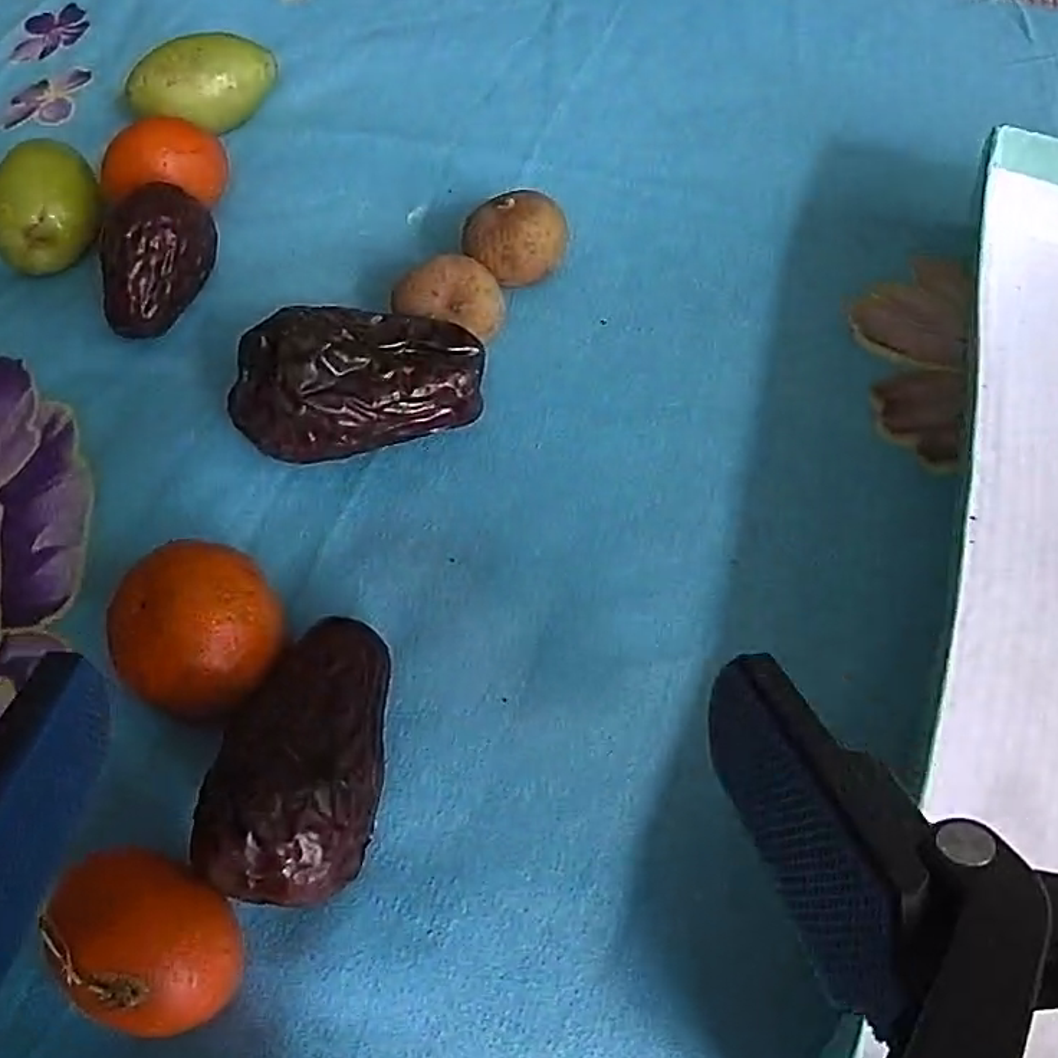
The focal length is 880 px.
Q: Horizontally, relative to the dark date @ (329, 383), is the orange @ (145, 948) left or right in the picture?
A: Left
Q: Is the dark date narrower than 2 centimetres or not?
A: No
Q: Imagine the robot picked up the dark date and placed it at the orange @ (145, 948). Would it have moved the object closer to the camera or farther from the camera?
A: Closer
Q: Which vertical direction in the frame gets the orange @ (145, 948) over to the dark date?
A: Up
